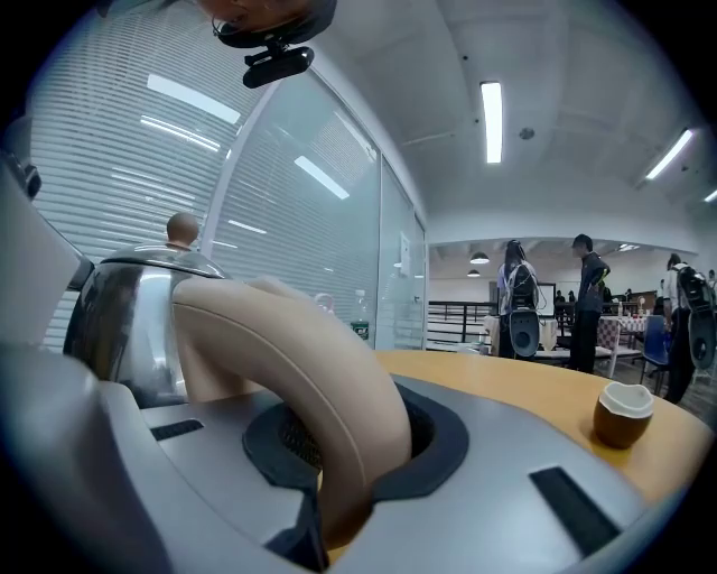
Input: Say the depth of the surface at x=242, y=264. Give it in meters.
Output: It's roughly 0.504m from the lens.
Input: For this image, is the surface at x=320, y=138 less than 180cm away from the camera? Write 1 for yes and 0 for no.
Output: 1
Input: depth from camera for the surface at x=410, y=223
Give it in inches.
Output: Close to 84.4in.
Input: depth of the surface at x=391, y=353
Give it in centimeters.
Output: Around 60.8cm.
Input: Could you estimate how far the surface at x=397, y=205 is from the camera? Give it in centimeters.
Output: Roughly 171.0cm.
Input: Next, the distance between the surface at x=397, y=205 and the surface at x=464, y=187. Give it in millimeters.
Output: It's about 2375mm.
